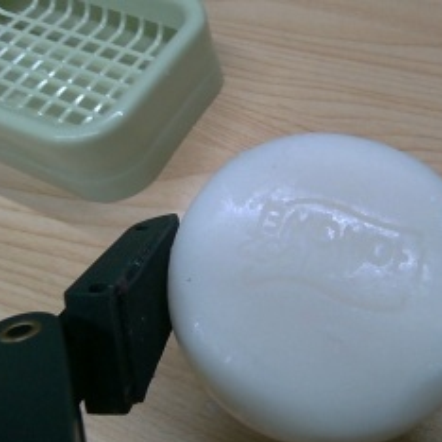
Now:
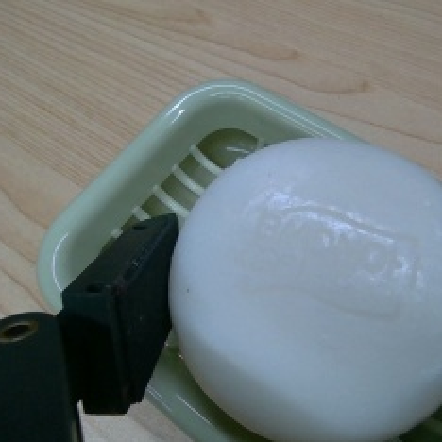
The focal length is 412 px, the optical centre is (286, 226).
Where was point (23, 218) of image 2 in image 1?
out of view
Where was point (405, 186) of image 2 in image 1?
moved
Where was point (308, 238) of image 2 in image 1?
moved
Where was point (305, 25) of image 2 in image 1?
out of view
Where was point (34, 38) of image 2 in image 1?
out of view
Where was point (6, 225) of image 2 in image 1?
out of view
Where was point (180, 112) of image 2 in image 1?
out of view
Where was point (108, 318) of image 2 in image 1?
on the gripper
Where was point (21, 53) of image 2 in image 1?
out of view
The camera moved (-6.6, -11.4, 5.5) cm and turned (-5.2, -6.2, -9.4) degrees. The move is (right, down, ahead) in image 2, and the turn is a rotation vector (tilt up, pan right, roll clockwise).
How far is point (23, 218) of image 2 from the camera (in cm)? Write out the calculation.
Same point in image 1: out of view, so can't triangulate
Estimated depth ≈ 14.9 cm
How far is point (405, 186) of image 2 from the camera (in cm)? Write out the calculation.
Same point in image 1: it moved, so can't triangulate
Estimated depth ≈ 7.9 cm
